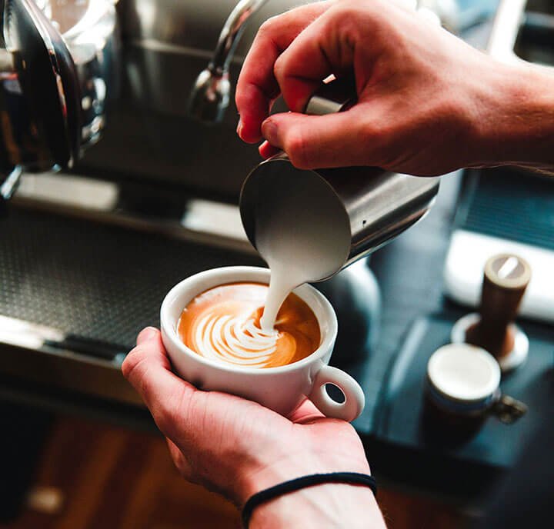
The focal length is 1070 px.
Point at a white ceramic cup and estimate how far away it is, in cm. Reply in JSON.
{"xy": [261, 380], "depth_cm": 53.4}
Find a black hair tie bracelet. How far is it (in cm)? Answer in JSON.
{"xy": [304, 484], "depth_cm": 53.2}
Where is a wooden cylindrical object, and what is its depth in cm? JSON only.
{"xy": [499, 304], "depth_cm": 71.2}
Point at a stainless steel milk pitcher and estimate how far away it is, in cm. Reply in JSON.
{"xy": [329, 202], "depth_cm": 55.1}
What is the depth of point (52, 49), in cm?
59.6
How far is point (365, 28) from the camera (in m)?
0.508
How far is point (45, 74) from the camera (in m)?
0.606
